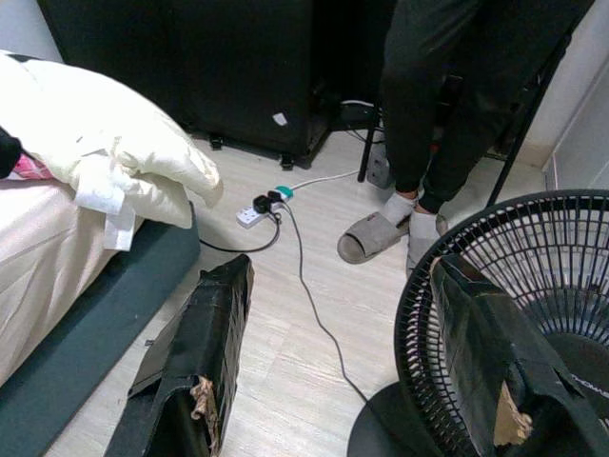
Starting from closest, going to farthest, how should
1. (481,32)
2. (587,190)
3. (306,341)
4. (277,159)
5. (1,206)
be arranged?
1. (587,190)
2. (1,206)
3. (481,32)
4. (306,341)
5. (277,159)

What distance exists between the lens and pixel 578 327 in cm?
34.9

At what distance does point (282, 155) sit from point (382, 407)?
79.2cm

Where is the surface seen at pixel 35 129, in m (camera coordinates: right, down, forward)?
(-0.346, -0.120, 0.494)

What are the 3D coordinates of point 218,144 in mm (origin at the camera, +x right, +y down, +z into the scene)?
(-289, -265, 1296)

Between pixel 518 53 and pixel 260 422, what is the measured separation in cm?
85.8

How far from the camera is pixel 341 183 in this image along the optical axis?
1.241 meters

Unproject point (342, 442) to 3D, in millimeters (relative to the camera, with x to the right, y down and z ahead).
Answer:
(72, 419, 734)

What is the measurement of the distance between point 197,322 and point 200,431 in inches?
0.75

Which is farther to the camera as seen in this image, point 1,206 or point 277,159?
point 277,159

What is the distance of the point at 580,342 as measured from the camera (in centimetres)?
34.6

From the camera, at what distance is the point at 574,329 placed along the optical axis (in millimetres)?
351

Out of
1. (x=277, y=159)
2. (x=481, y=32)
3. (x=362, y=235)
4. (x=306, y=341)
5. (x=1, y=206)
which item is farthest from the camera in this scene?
(x=277, y=159)

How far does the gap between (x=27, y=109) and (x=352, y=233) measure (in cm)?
75.7

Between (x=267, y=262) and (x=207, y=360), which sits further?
(x=267, y=262)

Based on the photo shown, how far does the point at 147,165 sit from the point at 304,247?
0.551 metres

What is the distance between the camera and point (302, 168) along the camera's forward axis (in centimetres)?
128.2

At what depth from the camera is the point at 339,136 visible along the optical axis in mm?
1412

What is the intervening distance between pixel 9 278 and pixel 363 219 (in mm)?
808

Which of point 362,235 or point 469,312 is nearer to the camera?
point 469,312

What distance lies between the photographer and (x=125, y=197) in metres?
0.547

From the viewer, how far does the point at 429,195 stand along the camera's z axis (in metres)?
1.016

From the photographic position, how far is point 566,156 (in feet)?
3.632
